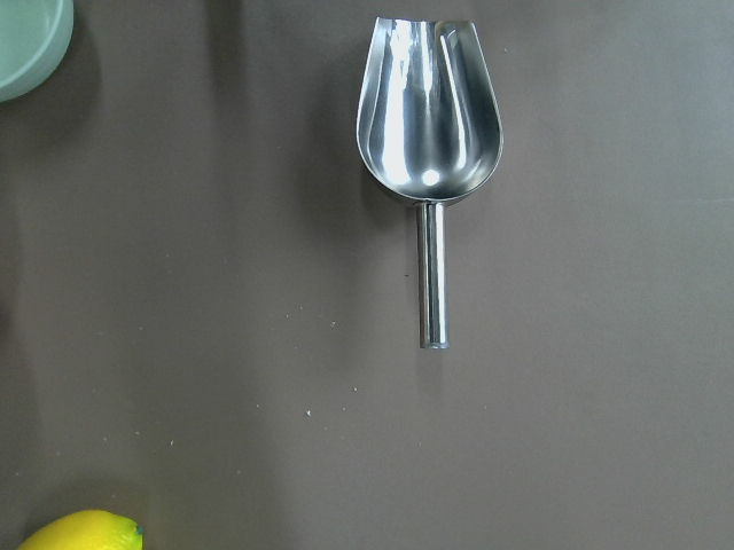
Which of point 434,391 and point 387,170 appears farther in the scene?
point 434,391

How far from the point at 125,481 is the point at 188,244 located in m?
0.170

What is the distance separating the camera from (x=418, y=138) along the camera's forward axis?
1.187 feet

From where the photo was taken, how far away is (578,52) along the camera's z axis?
0.396 meters

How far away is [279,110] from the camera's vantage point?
382mm

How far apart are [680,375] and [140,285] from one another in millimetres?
397

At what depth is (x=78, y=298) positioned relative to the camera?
368 mm

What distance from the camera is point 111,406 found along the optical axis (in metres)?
0.367

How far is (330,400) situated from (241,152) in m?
0.188

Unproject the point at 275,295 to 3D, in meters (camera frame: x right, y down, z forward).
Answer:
(-0.066, 0.015, 0.377)

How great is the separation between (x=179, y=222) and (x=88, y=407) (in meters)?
0.142

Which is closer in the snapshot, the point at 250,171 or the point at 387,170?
the point at 387,170

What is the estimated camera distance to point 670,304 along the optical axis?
15.50 inches

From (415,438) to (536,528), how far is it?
110 millimetres

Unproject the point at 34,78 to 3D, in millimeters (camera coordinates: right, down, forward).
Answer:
(-209, -123, 331)

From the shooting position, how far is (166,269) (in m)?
0.373

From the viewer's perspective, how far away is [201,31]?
1.247 ft

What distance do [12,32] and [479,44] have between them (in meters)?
0.331

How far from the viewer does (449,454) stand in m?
0.380

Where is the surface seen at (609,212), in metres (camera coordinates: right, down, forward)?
(0.179, -0.045, 0.393)

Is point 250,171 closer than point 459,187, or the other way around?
point 459,187
